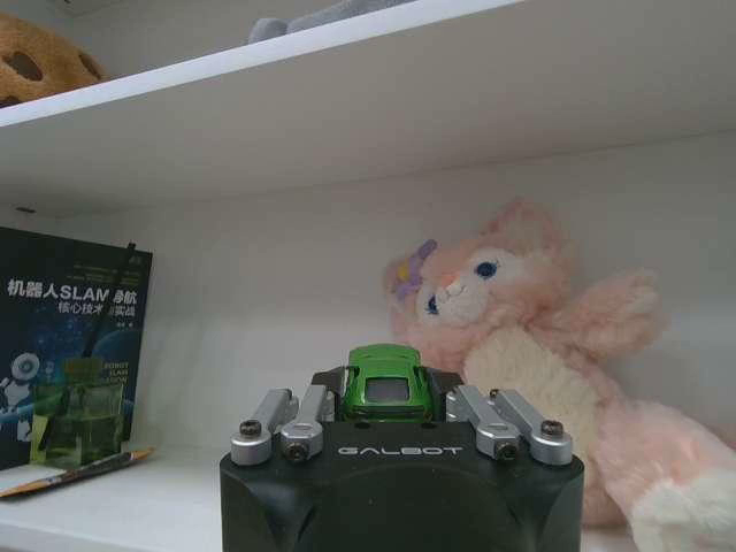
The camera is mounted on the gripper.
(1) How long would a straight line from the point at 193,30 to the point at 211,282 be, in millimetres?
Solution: 391 millimetres
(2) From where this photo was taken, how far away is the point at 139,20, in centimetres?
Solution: 63.7 centimetres
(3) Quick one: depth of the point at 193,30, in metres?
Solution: 0.597 metres
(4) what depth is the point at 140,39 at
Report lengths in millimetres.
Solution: 633 millimetres
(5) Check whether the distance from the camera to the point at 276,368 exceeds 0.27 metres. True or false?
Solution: true
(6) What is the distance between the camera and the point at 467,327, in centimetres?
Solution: 35.8 centimetres
